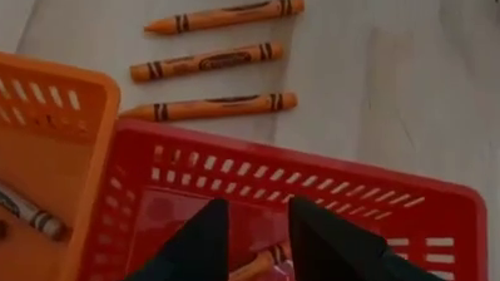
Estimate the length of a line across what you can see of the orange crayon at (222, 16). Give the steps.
True size ≈ 9.4 cm
Edge pixels: (144, 29), (304, 4)
Apparent size = sqrt((304 - 144)^2 + (29 - 4)^2) = 162 px
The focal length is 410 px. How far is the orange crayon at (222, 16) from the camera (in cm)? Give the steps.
Depth = focal length * true size / apparent size = 410 * 9.4 / 162 = 23.8 cm
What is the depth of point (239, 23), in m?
0.231
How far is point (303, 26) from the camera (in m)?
0.239
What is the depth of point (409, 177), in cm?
16.6
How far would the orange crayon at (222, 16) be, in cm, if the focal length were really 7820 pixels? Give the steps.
Depth = focal length * true size / apparent size = 7820 * 9.4 / 162 = 453.8 cm
